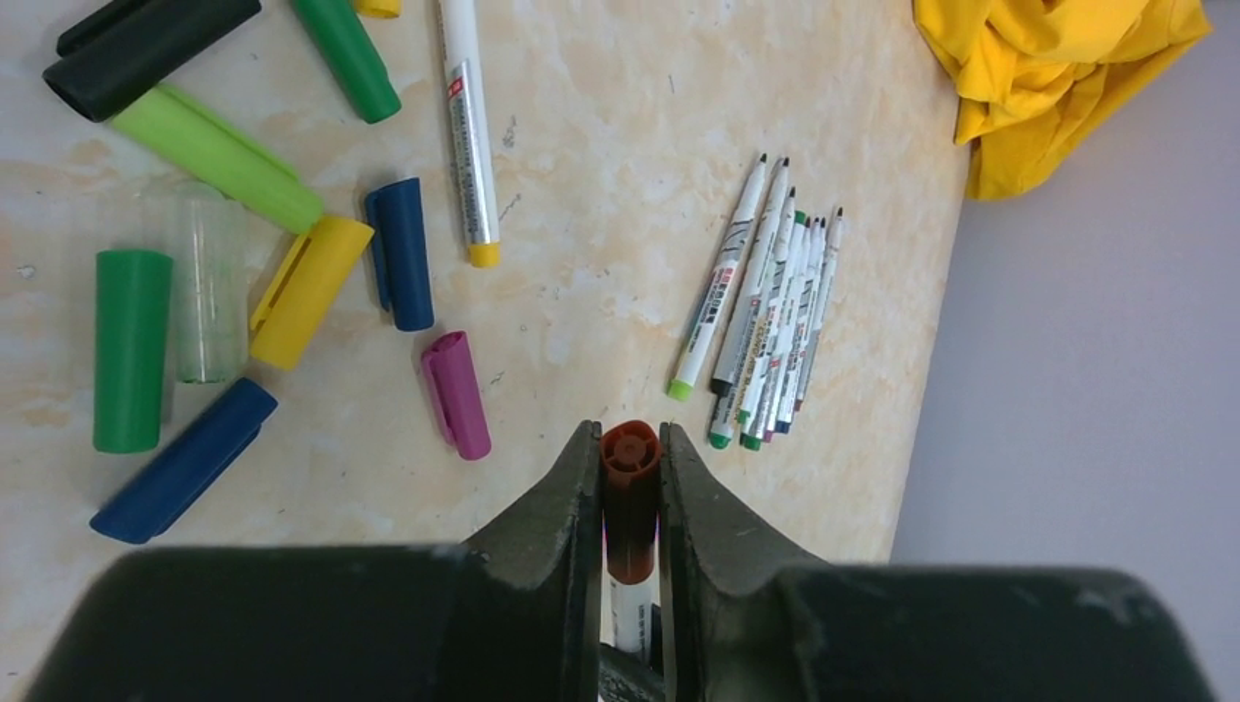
object width the blue cap at column 157, row 496 = 0.5 inches
the magenta cap at column 449, row 373 long side = 1.6 inches
the magenta cap at column 449, row 373 physical width = 0.6 inches
